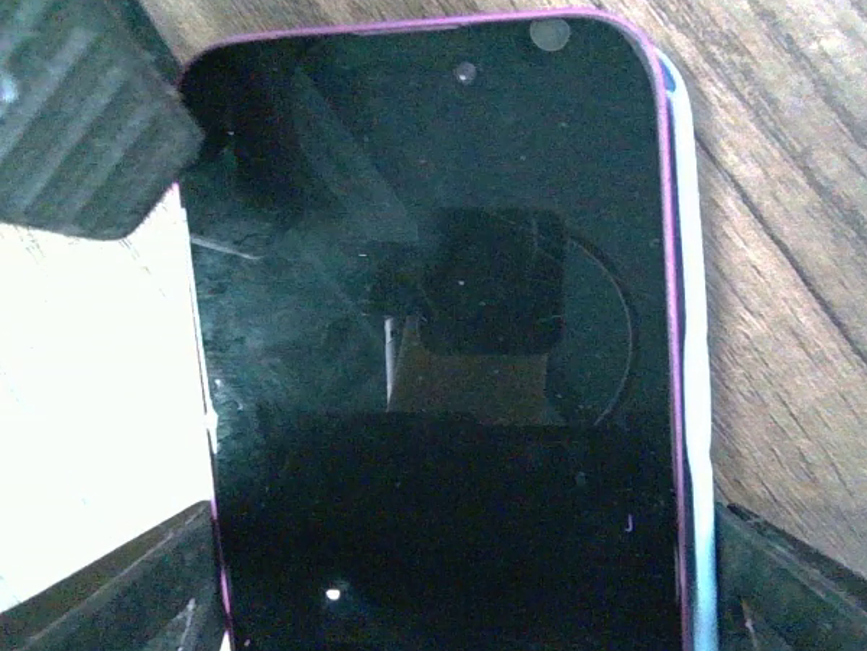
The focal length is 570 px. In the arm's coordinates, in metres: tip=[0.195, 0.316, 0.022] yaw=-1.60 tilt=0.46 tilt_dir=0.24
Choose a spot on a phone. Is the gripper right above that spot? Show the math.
Phone: at (444, 214)
Where the gripper would land: (468, 537)
Error right in the picture ≈ -0.003 m
Error up in the picture ≈ 0.052 m
Picture right, in the arm's axes = (cos(yaw), sin(yaw)) = (cos(-1.60), sin(-1.60)) = (-0.029, -1.000)
Picture up, in the arm's axes = (-sin(yaw), cos(yaw)) = (1.000, -0.029)
Move = error right × picture right + error up × picture up = -0.003 × (-0.029, -1.000) + 0.052 × (1.000, -0.029) = (0.052, 0.001) m
Target = tip + move = (0.195, 0.316) + (0.052, 0.001) = (0.247, 0.317) m
Distance to move = √(0.052² + 0.001²) = 0.052 m
Lined up (within 0.02 m)? 0.052 ≥ 0.02, so no
